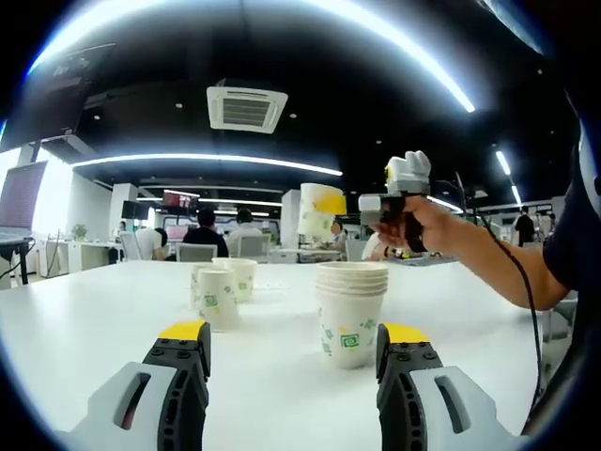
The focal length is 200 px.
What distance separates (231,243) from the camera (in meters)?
2.411

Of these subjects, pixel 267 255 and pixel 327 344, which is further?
pixel 267 255

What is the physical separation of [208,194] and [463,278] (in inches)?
243.44

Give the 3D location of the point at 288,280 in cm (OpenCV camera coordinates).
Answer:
(-2.8, 14.6, 65.2)

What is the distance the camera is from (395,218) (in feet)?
0.922

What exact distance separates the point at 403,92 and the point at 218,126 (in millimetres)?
2549

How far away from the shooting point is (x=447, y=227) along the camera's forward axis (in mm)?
218

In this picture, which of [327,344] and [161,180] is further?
[161,180]

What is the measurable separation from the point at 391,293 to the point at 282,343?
1.132 ft

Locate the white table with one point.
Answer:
(84, 329)

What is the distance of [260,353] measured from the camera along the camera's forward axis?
19.3 centimetres

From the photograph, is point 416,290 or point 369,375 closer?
point 369,375

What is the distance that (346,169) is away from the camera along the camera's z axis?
4.243 meters

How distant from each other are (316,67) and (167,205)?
271.2 centimetres

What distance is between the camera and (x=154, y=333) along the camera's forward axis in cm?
19.0

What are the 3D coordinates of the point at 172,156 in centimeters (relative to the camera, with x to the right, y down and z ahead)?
(-261.2, -167.3, 333.8)

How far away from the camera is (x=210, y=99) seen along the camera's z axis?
1.811m

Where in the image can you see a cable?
(535, 331)

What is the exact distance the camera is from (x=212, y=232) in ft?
6.912
